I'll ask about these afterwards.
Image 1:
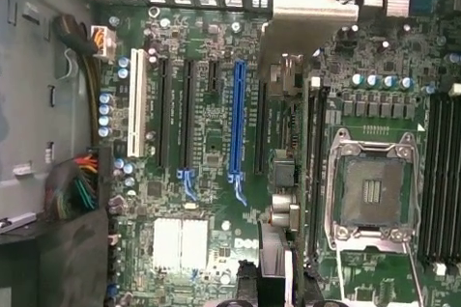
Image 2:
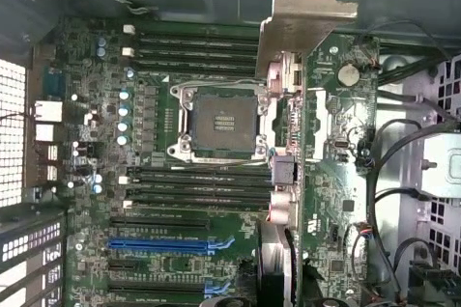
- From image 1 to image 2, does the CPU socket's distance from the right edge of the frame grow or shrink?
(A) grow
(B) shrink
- A
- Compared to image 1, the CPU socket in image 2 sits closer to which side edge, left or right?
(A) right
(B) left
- B
